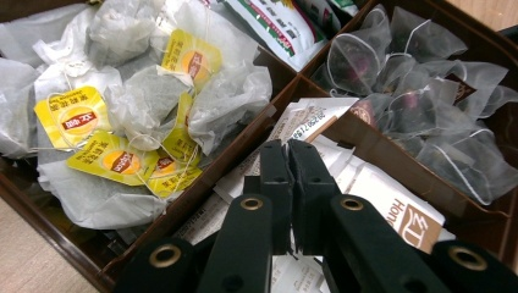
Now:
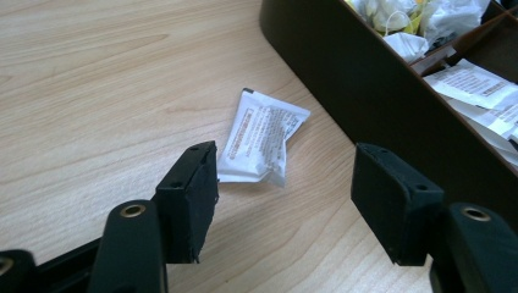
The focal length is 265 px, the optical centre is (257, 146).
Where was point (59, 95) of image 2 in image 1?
out of view
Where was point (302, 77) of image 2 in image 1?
hidden
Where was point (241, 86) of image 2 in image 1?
out of view
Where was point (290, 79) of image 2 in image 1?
hidden
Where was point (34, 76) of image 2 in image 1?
out of view
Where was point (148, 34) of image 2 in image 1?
out of view
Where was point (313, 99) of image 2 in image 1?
hidden
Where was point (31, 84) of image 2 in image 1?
out of view
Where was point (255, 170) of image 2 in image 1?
out of view
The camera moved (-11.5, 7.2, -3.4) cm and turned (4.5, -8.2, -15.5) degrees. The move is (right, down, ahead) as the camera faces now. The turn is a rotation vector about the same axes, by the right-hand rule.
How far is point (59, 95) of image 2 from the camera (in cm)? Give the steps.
Match in image 1: out of view, so can't triangulate
Estimated depth: about 14.9 cm
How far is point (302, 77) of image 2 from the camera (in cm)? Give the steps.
Match in image 1: hidden, so can't triangulate
Estimated depth: about 18.3 cm
